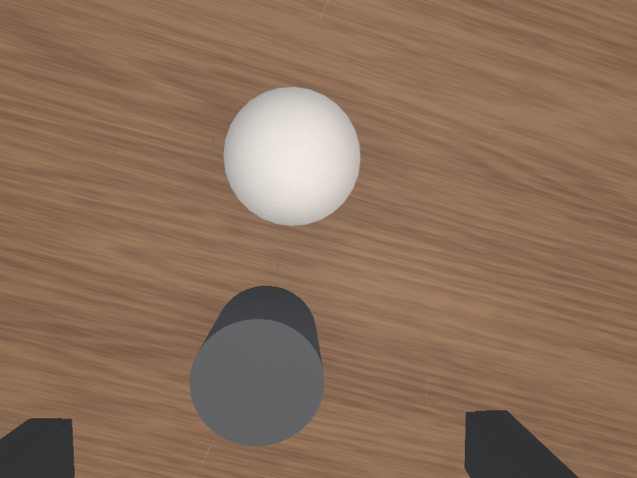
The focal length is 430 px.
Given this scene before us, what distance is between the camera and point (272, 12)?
183 mm

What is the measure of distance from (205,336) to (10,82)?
0.14 metres

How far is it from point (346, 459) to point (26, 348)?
0.521ft

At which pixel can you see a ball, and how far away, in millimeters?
(292, 155), 139 millimeters

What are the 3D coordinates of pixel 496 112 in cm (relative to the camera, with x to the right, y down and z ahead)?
(8.0, -5.7, 19.4)

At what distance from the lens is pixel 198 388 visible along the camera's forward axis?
0.15 metres

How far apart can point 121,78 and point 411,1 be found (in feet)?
0.42

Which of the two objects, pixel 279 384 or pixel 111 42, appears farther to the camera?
pixel 111 42

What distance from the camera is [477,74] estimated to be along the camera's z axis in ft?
0.63

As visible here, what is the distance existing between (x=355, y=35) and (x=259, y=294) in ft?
0.39

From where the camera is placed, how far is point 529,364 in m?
0.21

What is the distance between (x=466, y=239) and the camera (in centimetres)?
20.0

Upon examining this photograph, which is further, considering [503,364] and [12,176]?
[503,364]

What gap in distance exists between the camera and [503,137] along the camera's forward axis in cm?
19.6

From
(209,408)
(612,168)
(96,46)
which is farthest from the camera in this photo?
(612,168)

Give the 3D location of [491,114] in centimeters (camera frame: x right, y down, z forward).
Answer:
(7.8, -5.7, 19.4)

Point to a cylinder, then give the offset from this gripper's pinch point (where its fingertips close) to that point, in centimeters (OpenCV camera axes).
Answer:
[259, 368], offset (-0.8, -0.9, 3.6)

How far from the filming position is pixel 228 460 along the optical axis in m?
0.21

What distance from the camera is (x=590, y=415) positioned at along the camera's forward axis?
0.708 feet
